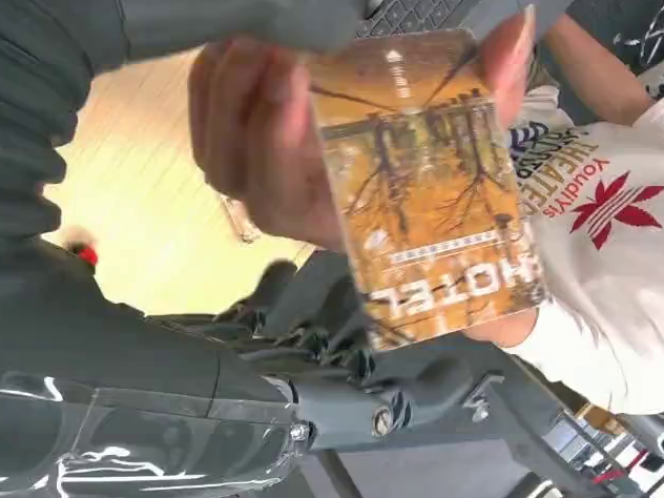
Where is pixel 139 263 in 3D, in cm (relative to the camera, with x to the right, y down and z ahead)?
(-17.0, 1.3, 41.4)

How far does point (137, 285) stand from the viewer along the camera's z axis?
0.42 meters

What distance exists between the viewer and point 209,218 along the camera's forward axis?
0.42 meters

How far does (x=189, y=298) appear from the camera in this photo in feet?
1.52

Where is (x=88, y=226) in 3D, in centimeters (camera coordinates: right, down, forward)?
(-19.3, -1.8, 37.4)

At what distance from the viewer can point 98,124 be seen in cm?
33.8

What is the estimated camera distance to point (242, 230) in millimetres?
452

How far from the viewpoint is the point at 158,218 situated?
400mm

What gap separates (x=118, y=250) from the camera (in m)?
0.40

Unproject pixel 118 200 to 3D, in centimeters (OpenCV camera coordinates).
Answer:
(-17.0, -3.9, 37.5)

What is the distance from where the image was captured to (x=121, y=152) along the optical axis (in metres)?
0.36

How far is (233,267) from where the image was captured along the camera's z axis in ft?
1.54
